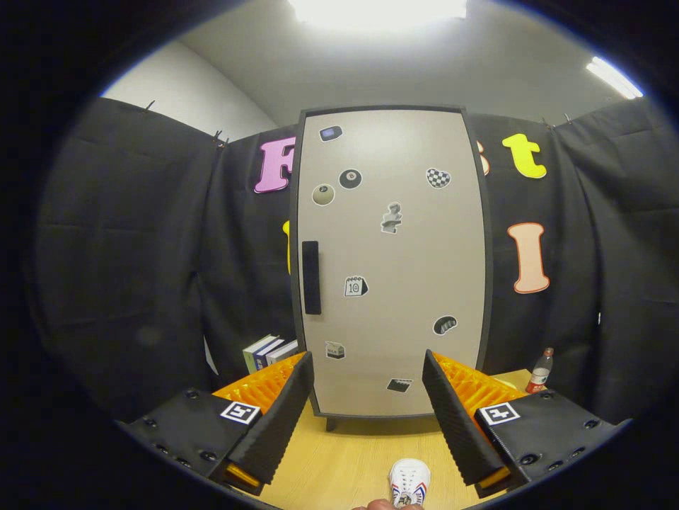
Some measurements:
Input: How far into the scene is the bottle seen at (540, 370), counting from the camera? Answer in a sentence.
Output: From the lens, the bottle seen at (540, 370) is about 0.442 m away.
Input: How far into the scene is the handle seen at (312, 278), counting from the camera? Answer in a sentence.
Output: From the lens, the handle seen at (312, 278) is about 0.401 m away.
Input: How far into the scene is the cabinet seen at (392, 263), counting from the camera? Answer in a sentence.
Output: From the lens, the cabinet seen at (392, 263) is about 0.394 m away.
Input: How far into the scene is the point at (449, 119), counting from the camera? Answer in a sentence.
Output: From the lens, the point at (449, 119) is about 0.371 m away.
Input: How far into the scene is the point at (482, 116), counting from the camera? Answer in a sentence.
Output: From the lens, the point at (482, 116) is about 0.718 m away.
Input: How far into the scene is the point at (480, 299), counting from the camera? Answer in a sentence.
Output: From the lens, the point at (480, 299) is about 0.360 m away.
